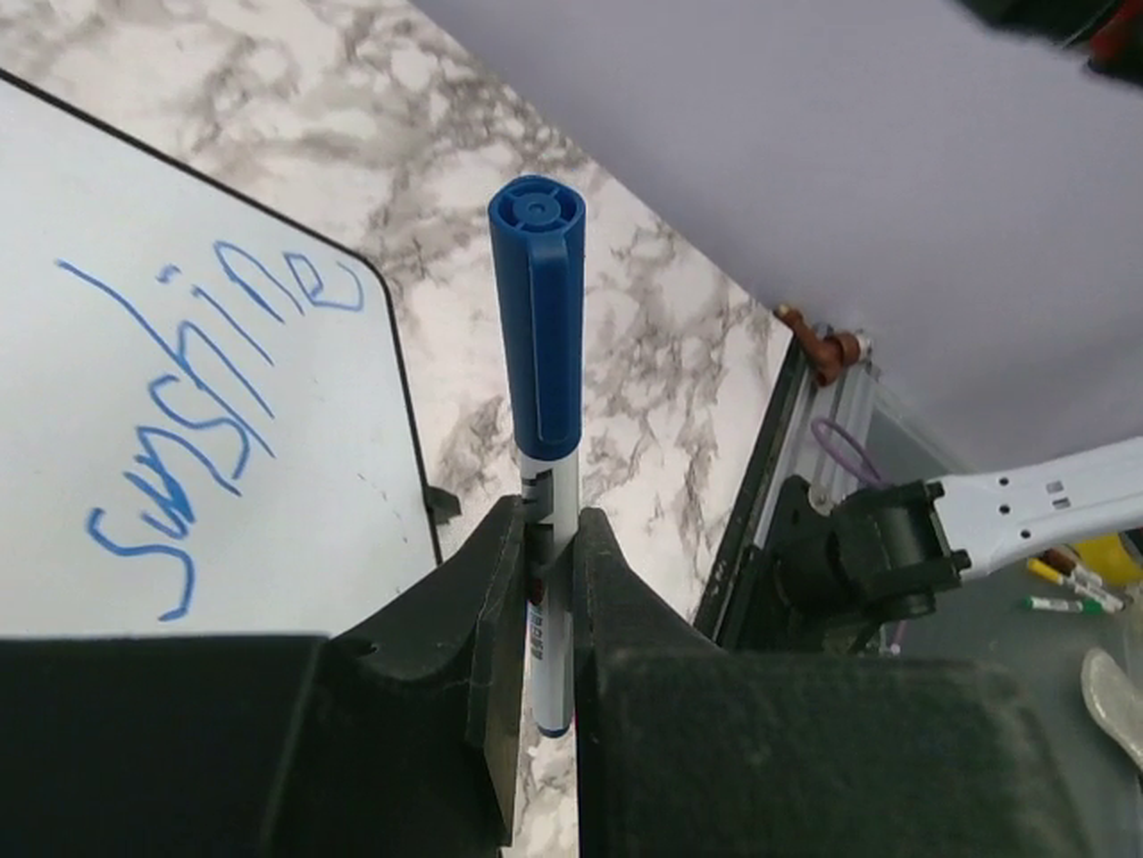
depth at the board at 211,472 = 12 inches
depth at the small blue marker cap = 4 inches
